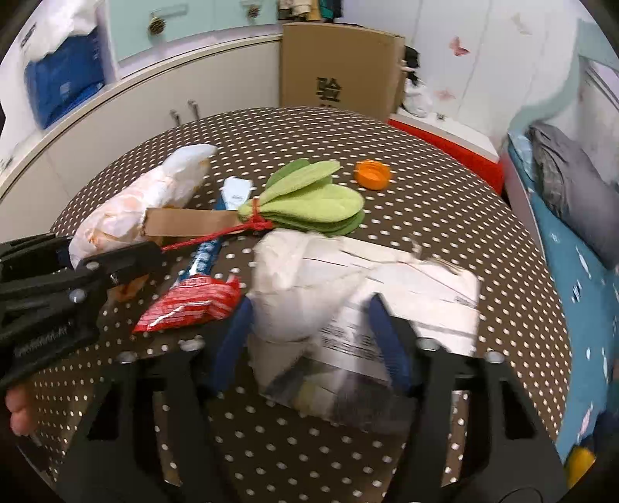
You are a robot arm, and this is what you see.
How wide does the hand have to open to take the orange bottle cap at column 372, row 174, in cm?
A gripper closing on the orange bottle cap at column 372, row 174 needs an opening of about 3.2 cm.
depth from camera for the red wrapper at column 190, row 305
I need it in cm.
The camera sees the red wrapper at column 190, row 305 at a depth of 10.7 cm.
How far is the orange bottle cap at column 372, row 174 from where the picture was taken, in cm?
From where the picture was taken, the orange bottle cap at column 372, row 174 is about 19.5 cm away.
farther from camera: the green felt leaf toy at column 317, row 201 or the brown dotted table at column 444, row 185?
In terms of distance to the camera, between the green felt leaf toy at column 317, row 201 and the brown dotted table at column 444, row 185 the larger belongs to the brown dotted table.
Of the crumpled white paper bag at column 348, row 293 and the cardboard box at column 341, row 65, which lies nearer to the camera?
Weighing the crumpled white paper bag at column 348, row 293 against the cardboard box at column 341, row 65 for camera distance, the nearer is the crumpled white paper bag.
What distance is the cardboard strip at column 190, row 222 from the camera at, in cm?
The camera is separated from the cardboard strip at column 190, row 222 by 12.5 cm.
